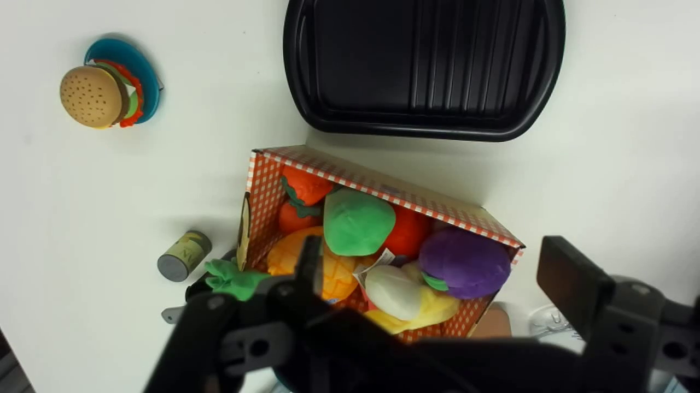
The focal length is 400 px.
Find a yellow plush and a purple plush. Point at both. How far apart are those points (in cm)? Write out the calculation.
Yellow plush: pixel (415, 313), depth ≈ 38.6 cm
Purple plush: pixel (465, 263), depth ≈ 36.1 cm
Offset across the image ≈ 6.6 cm
Depth offset = 38.6 - 36.1 = 2.5 cm
Straight-line distance = √(offset across the image² + depth offset²) = √(6.6² + 2.5²) = 7.1 cm
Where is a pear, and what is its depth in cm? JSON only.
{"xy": [357, 223], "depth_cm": 35.5}
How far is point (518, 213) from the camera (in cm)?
45.5
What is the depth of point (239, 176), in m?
0.51
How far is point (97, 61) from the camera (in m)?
0.45
